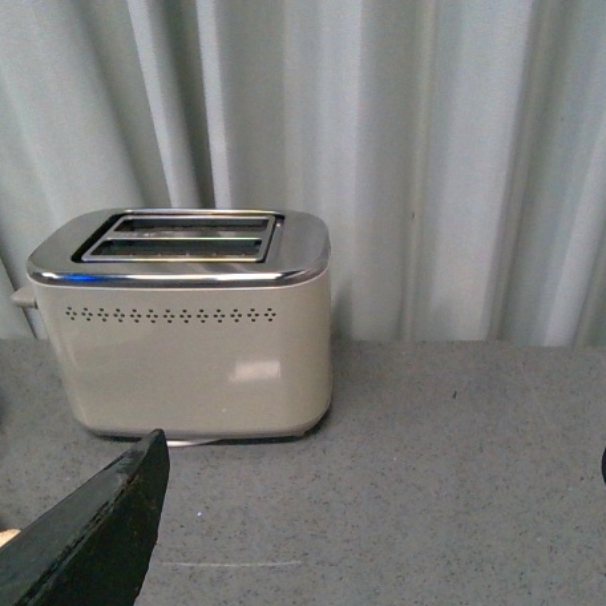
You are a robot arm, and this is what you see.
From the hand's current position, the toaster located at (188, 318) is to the left.
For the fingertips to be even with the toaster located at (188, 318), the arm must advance 29.1 cm.
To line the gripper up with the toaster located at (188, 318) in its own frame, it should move 12.3 cm left and 13.6 cm down.
